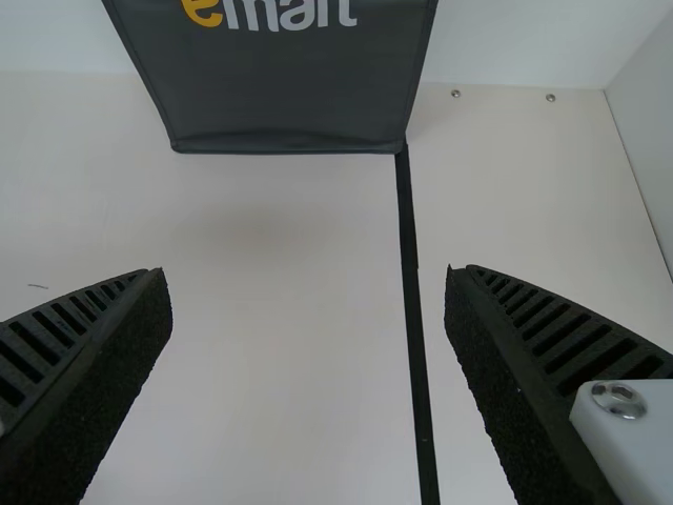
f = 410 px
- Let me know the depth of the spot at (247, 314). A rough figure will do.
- 439 mm
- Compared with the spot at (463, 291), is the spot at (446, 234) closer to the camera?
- No
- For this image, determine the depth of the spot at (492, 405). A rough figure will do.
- 84 mm
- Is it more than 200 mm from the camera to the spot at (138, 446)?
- Yes
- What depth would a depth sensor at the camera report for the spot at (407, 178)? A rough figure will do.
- 522 mm
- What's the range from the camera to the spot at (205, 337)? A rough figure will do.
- 426 mm
